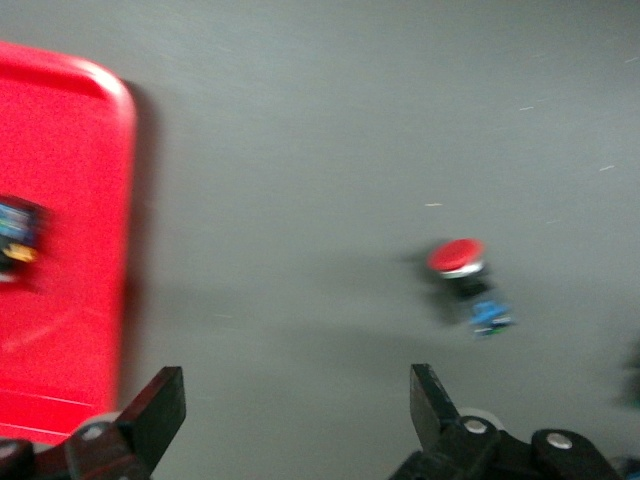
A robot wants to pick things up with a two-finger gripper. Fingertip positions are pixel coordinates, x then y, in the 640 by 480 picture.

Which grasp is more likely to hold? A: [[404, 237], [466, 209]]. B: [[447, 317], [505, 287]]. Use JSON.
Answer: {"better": "B", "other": "misses"}

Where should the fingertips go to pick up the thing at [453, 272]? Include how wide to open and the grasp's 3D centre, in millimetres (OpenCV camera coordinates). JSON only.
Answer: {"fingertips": [[440, 297], [493, 273]], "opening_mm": 49, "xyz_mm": [122, 36, 329]}

